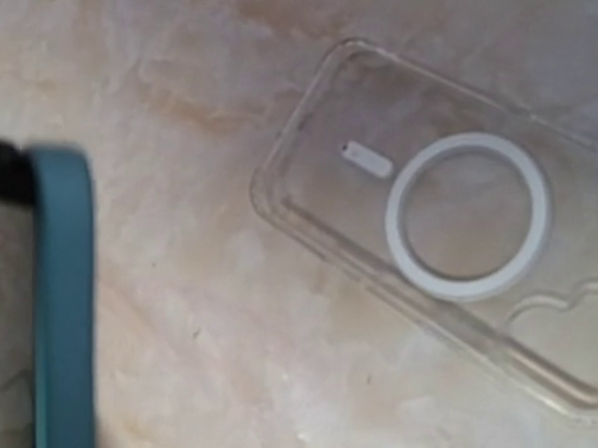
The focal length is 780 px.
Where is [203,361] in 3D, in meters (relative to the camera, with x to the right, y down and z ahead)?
(-0.036, 0.053, 0.293)

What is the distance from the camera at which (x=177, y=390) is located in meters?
0.29

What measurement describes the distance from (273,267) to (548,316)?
0.10 meters

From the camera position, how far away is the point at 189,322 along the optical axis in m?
0.30

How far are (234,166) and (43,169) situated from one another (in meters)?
0.21

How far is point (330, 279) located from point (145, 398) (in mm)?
91

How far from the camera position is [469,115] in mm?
261

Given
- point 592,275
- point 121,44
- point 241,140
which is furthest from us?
point 121,44

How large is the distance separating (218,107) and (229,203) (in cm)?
4.2

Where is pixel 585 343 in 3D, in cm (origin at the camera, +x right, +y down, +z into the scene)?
(8.6, 3.6, 22.8)

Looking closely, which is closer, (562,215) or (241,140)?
(562,215)

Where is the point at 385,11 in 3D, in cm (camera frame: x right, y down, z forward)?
(3.3, -8.0, 28.6)

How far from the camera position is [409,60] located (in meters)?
0.28

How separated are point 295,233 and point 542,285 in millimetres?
91

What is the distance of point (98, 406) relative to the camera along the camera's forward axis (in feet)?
1.03

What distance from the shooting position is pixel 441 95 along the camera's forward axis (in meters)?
0.27

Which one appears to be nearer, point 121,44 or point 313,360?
point 313,360

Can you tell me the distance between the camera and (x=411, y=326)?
0.839ft

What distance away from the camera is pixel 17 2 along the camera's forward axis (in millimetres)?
405

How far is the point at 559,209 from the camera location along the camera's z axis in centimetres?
24.0

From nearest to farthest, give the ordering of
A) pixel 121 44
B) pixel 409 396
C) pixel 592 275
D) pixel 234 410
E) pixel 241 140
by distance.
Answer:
pixel 592 275 → pixel 409 396 → pixel 234 410 → pixel 241 140 → pixel 121 44

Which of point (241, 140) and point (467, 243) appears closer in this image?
point (467, 243)

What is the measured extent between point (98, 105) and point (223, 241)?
103 mm
